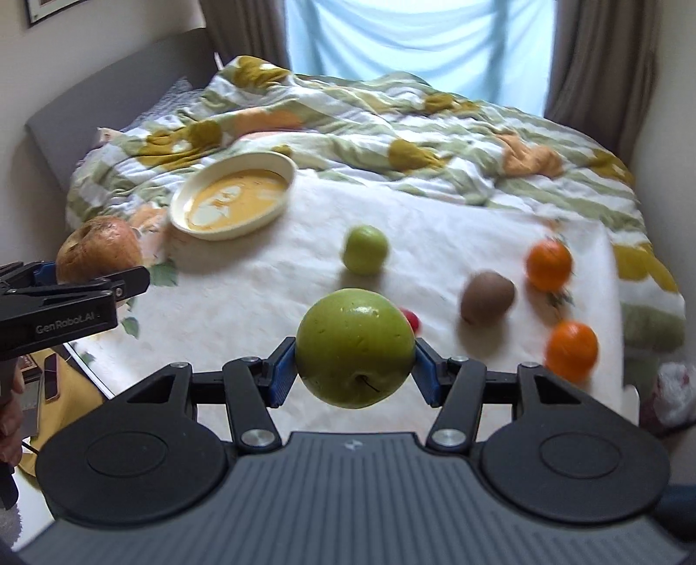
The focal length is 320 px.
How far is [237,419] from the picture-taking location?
0.208 feet

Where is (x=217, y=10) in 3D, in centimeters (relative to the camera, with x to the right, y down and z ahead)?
(-68.7, -131.5, 116.5)

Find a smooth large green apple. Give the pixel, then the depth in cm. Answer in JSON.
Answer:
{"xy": [355, 352], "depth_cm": 11.2}

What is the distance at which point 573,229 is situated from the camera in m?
0.369

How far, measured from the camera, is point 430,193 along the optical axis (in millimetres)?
624

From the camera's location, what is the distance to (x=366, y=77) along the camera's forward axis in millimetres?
1430

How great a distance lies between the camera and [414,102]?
1.035 metres

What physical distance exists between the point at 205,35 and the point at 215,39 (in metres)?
0.066

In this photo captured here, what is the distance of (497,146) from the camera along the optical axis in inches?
30.07

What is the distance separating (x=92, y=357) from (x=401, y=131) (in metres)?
0.968

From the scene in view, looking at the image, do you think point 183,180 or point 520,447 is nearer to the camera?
point 520,447

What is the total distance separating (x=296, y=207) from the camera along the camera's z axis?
1.421 ft

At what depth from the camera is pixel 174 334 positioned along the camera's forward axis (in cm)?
31.1

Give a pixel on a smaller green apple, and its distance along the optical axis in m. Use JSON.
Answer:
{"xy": [365, 250], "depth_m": 0.325}

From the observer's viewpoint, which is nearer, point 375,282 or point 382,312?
point 382,312

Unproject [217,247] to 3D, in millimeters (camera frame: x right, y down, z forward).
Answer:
(-172, -25, 392)

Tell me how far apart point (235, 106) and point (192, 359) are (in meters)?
1.058

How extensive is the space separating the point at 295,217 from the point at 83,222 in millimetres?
916

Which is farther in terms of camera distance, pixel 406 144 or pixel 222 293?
pixel 406 144
